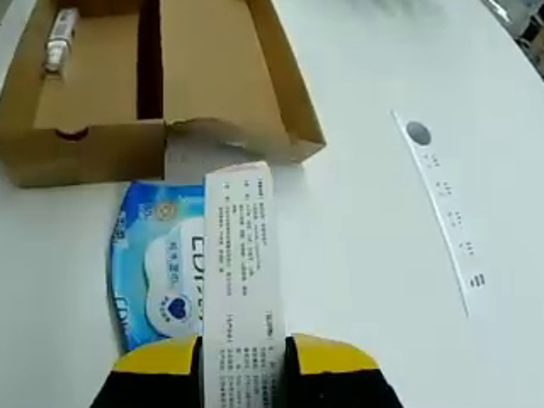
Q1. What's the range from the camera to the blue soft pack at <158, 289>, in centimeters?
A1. 25.7

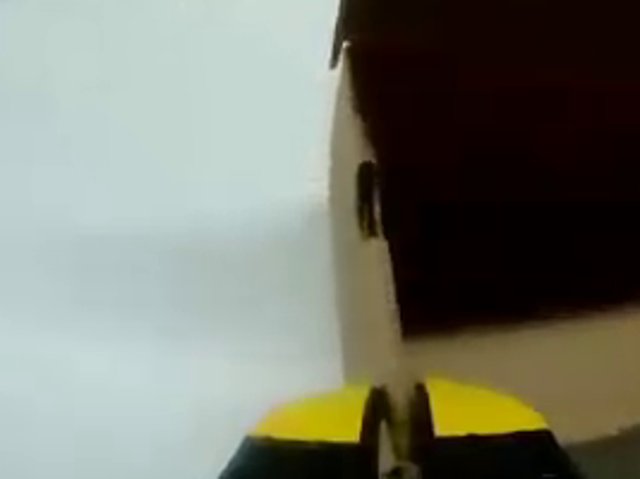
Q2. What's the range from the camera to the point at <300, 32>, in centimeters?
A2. 34.3

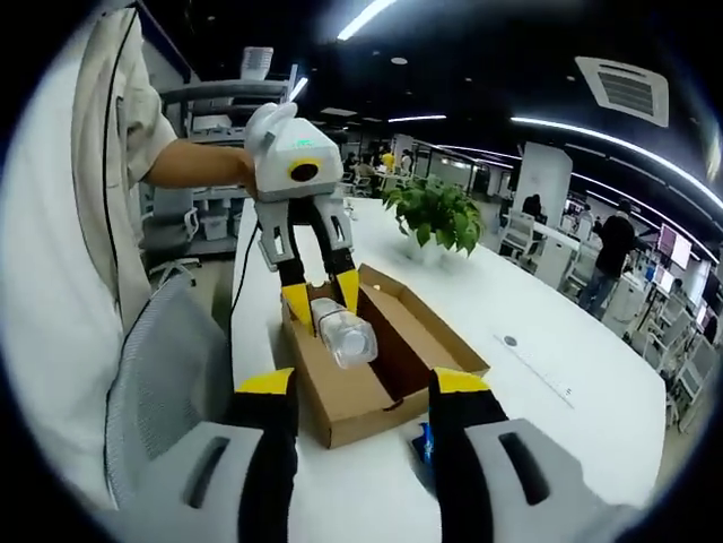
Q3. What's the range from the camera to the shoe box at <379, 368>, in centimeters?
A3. 39.3

